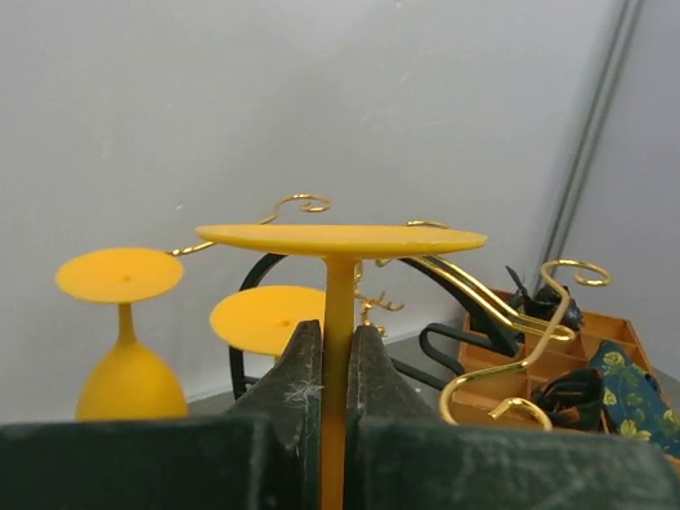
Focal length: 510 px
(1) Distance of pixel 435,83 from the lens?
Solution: 0.662 m
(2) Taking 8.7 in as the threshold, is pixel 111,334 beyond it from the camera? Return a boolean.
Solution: True
